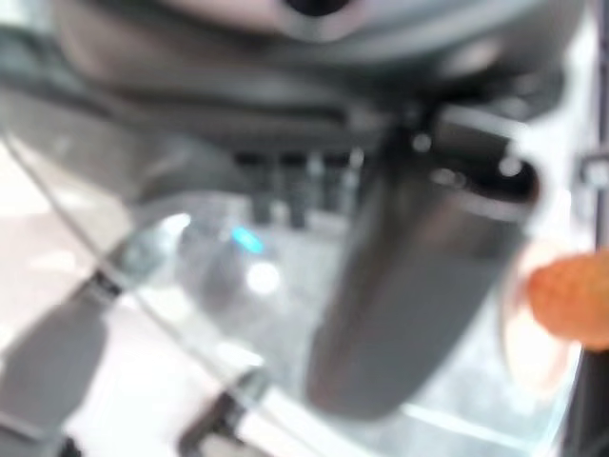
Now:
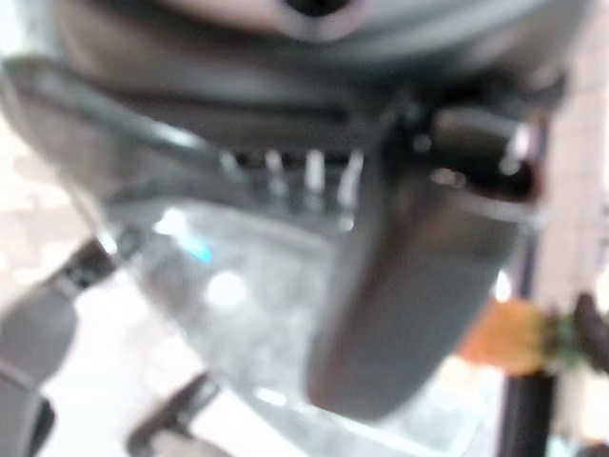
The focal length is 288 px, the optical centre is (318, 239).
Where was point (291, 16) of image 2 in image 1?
on the gripper
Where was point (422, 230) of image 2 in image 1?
on the gripper
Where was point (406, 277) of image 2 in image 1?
on the gripper
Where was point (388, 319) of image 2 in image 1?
on the gripper
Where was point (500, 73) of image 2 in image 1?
on the gripper
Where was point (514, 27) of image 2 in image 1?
on the gripper
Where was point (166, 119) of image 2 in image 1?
on the gripper
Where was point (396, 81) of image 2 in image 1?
on the gripper
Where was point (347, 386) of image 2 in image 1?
on the gripper
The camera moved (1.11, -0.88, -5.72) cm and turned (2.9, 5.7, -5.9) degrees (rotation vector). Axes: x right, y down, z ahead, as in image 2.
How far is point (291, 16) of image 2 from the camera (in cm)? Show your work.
Same point in image 1: it moves with the camera, so can't triangulate
Depth ≈ 4.0 cm
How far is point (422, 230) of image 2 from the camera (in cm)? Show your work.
Same point in image 1: it moves with the camera, so can't triangulate
Depth ≈ 5.2 cm
